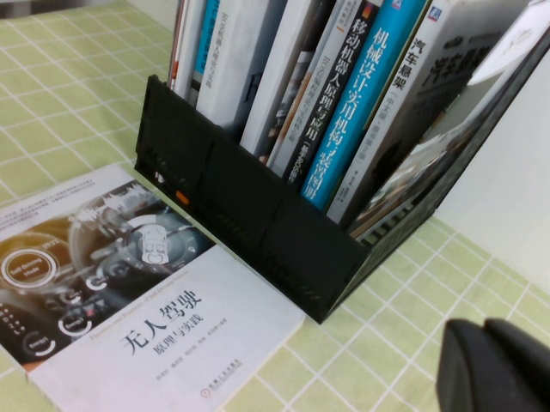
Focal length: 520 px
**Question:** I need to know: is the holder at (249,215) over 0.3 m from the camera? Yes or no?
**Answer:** Yes.

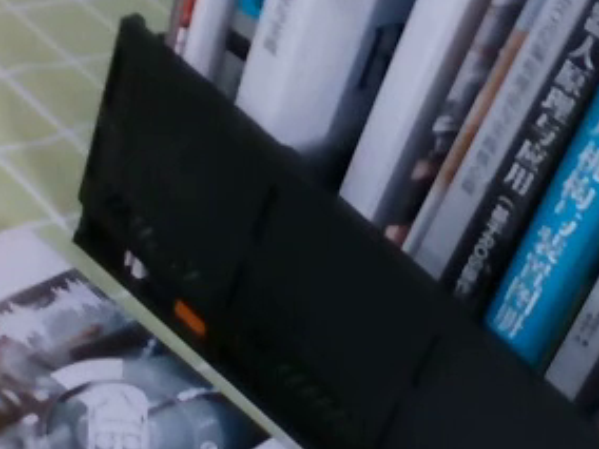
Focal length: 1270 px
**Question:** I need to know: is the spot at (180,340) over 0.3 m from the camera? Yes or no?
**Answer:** Yes.

